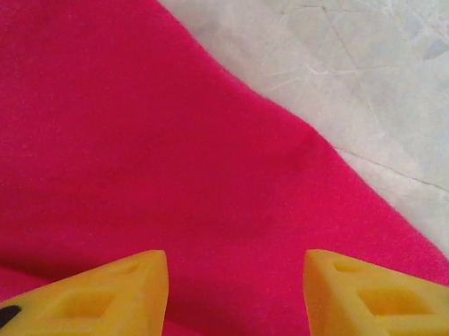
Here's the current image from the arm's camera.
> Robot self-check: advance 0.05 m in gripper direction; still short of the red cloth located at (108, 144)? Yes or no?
no
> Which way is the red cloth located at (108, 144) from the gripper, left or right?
left
